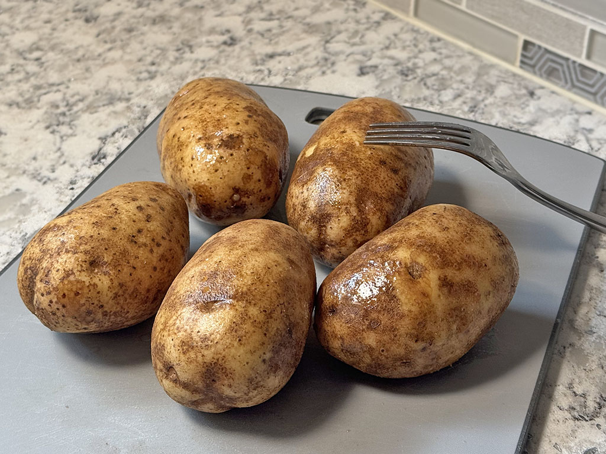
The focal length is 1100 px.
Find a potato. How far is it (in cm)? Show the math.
Pixel: (418, 294)
Endpoints: (325, 346), (507, 241)
Apparent size = √((507 - 325)² + (346 - 241)²) = 210 px
Physical size ≈ 9.8 cm
Distance from the camera = focal length × physical size / apparent size = 1100 × 9.8 / 210 = 51.3 cm
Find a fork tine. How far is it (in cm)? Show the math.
Pixel: (418, 143)
Endpoints: (364, 140), (468, 147)
Apparent size = √((468 - 364)² + (147 - 140)²) = 104 px
Physical size ≈ 5.4 cm
Distance from the camera = focal length × physical size / apparent size = 1100 × 5.4 / 104 = 57.1 cm
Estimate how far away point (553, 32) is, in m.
0.762
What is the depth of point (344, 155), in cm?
57.3
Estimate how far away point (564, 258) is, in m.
0.589
